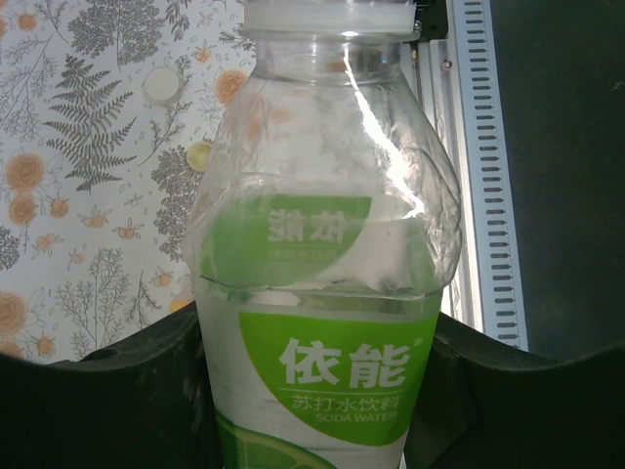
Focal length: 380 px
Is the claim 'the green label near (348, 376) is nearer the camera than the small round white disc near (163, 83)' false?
no
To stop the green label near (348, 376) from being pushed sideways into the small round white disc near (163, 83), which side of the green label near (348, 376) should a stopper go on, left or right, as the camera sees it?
left
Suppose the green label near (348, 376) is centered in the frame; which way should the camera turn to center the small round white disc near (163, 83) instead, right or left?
left
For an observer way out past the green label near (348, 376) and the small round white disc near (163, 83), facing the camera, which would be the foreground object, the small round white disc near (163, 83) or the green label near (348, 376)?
the small round white disc
